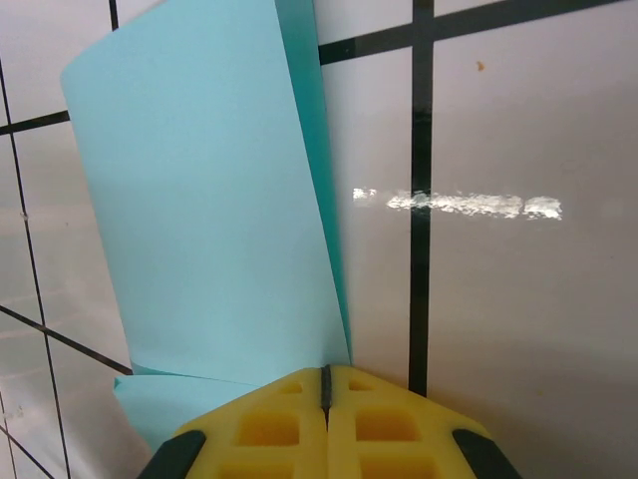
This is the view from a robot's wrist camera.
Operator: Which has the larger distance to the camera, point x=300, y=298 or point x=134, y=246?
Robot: Point x=134, y=246, it's more distant.
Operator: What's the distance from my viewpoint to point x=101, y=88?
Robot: Looks like 12 cm.
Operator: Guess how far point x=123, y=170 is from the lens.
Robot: Looks like 12 cm.
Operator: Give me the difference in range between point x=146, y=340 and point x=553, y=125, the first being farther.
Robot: Close to 8 cm.
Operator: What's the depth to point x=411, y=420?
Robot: Its depth is about 7 cm.
